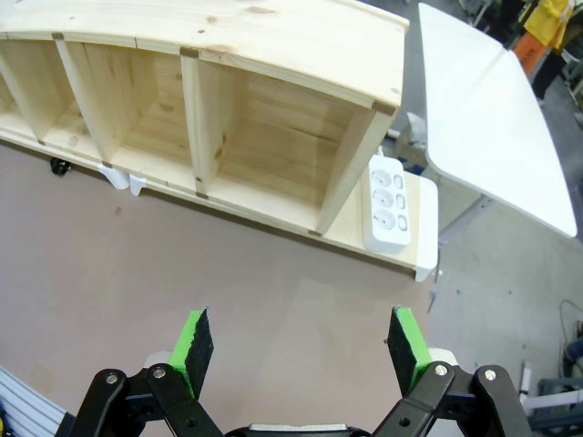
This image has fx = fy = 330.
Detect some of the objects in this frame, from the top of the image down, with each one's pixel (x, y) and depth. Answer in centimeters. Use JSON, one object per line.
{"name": "wooden shelf", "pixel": [34, 72], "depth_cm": 40.0}
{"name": "wooden shelf", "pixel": [131, 100], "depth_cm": 49.4}
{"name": "white folding table", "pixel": [487, 131], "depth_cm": 86.5}
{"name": "wooden shelf", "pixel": [280, 150], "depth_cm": 56.6}
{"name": "white power strip", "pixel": [385, 219], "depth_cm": 51.8}

